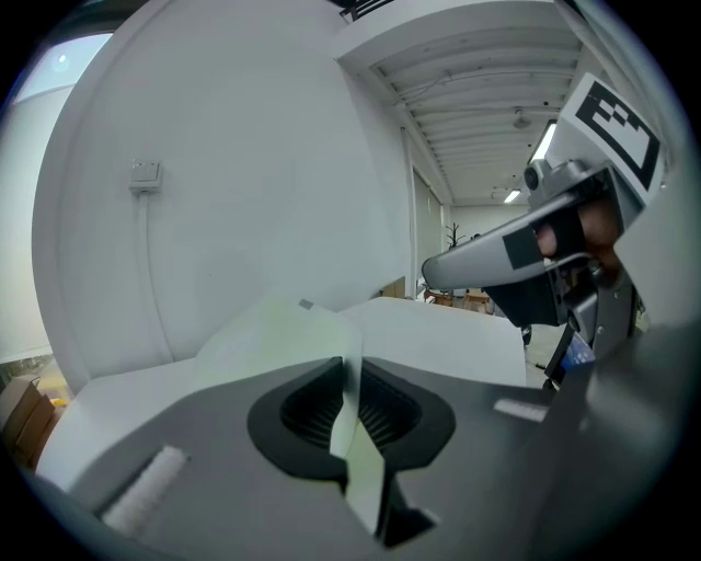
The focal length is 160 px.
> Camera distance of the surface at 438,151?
2025 mm
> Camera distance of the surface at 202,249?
363 mm
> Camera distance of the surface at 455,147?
1841 mm
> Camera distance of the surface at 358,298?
918 mm
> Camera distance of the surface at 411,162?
1509 mm
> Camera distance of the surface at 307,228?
625 mm
